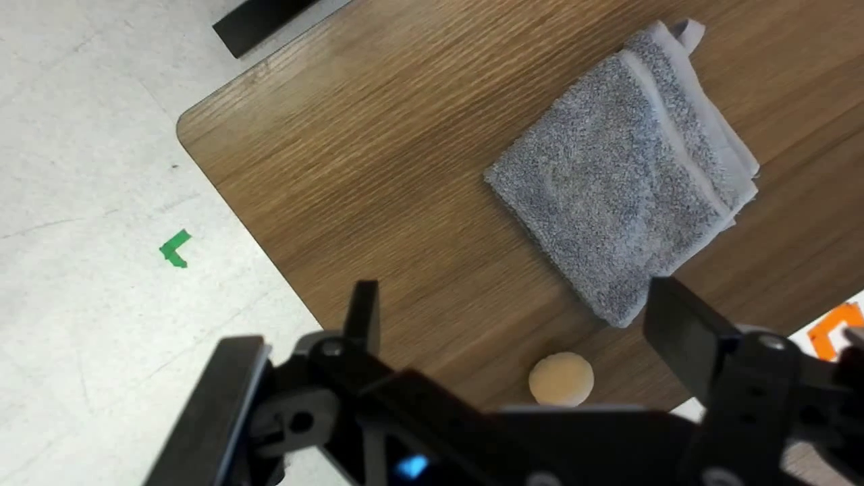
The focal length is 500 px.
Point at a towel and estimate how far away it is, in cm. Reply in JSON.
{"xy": [614, 182], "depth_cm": 39.4}
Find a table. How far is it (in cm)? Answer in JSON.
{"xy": [352, 175], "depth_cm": 38.0}
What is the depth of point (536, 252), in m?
0.41
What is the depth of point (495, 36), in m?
0.37
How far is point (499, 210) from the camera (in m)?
0.40
